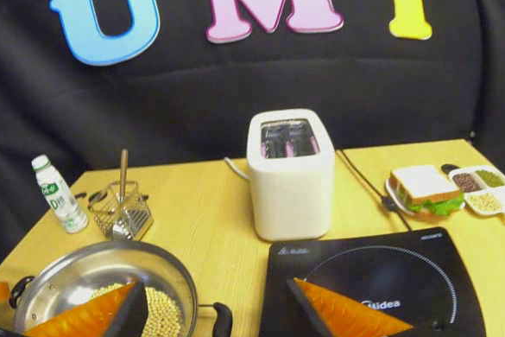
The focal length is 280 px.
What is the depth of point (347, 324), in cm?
8.9
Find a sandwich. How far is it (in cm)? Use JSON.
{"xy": [425, 188], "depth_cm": 39.5}
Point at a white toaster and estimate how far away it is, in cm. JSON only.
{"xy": [291, 174], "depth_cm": 37.6}
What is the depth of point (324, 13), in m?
0.607
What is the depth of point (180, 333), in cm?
28.8
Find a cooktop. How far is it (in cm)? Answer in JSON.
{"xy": [375, 288], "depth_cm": 26.2}
